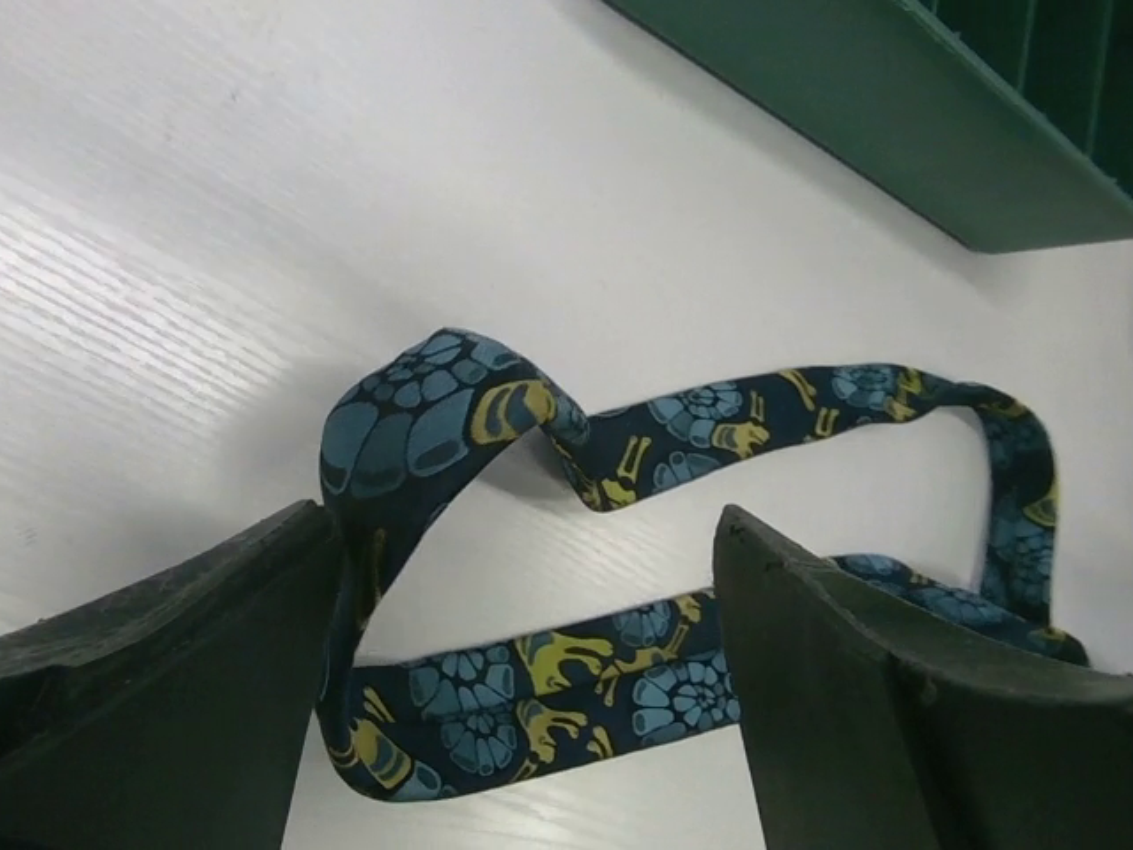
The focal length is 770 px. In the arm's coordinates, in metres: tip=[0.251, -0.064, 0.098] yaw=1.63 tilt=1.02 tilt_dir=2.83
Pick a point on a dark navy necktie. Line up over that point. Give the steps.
Dark navy necktie: at (477, 718)
Spot straight below the gripper: (378, 495)
Gap right in the picture ≈ 0.030 m
Gap up in the picture ≈ -0.069 m
Picture right, in the arm's axes = (cos(yaw), sin(yaw)) = (cos(1.63), sin(1.63)) = (-0.059, 0.998)
Picture up, in the arm's axes = (-sin(yaw), cos(yaw)) = (-0.998, -0.059)
Move = gap right × picture right + gap up × picture up = 0.030 × (-0.059, 0.998) + (-0.069) × (-0.998, -0.059) = (0.067, 0.034) m
Goal = tip + move = (0.251, -0.064) + (0.067, 0.034) = (0.318, -0.030) m
Distance to move = √(0.067² + 0.034²) = 0.075 m
Already lined up (within 0.02 m)? 0.075 ≥ 0.02, so no
